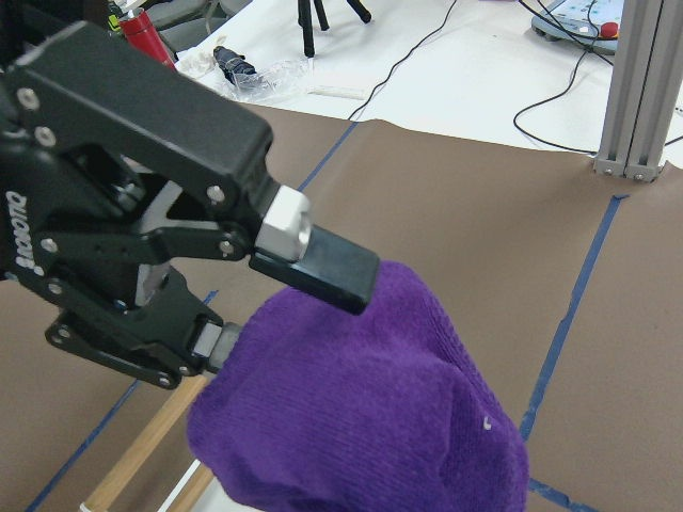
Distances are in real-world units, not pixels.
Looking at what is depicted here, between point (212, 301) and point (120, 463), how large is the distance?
0.927ft

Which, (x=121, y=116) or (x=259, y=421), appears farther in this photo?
(x=259, y=421)

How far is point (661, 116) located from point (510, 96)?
436mm

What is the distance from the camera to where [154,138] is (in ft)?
0.473

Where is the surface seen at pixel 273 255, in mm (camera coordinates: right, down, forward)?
(-24, 0, 170)

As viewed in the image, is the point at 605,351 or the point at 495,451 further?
the point at 605,351

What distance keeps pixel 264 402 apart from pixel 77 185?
9.9cm

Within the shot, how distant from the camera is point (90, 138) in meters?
0.149

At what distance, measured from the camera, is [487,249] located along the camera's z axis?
57.4 cm

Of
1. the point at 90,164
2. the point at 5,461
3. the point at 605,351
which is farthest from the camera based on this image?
the point at 5,461

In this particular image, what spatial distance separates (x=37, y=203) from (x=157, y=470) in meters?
0.416

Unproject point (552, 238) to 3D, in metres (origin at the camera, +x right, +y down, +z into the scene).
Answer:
(0.238, -0.018, 0.561)

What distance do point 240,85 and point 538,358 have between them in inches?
35.82

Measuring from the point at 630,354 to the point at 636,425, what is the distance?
67mm

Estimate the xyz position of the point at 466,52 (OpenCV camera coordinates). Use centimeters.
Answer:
(26.3, -42.7, 104.5)

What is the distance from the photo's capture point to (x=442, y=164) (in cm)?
68.6

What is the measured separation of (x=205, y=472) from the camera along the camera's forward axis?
37.9 cm

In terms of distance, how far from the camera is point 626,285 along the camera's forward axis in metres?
0.500

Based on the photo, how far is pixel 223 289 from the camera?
0.642 metres

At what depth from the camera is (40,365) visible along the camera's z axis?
639 mm

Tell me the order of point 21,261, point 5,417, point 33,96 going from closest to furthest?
point 33,96 < point 21,261 < point 5,417

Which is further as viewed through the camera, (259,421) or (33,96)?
(259,421)

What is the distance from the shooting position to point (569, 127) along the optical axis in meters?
0.821
